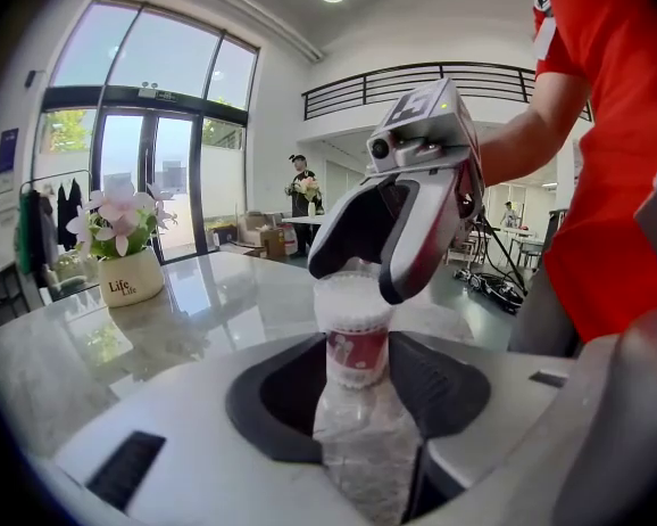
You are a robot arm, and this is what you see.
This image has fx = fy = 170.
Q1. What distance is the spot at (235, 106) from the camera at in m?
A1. 2.21

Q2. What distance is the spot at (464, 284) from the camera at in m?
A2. 1.62

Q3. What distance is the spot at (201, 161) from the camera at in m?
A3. 2.15

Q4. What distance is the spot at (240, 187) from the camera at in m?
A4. 2.83

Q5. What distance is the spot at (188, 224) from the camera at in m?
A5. 2.28

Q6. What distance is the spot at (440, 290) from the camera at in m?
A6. 1.60

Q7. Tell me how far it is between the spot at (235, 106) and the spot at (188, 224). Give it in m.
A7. 2.24

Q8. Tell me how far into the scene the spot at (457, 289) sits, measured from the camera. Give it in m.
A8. 1.54

